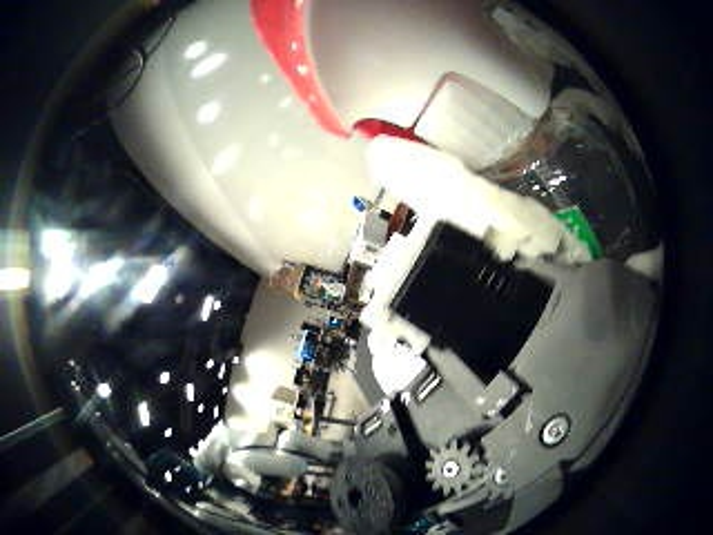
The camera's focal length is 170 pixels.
pixel (x=321, y=315) minus pixel (x=232, y=275) depth ... 142 centimeters
direct distance pixel (x=368, y=395)–pixel (x=248, y=353) ... 675 centimeters
pixel (x=252, y=324) distance from lens ... 561 centimeters
pixel (x=284, y=281) range from camera ... 252 centimeters
pixel (x=248, y=353) camera distance ... 516 centimeters
pixel (x=368, y=395) camera range ... 50 centimeters
pixel (x=321, y=360) depth ... 475 centimeters
pixel (x=232, y=275) ↔ pixel (x=252, y=324) distance ... 220 centimeters
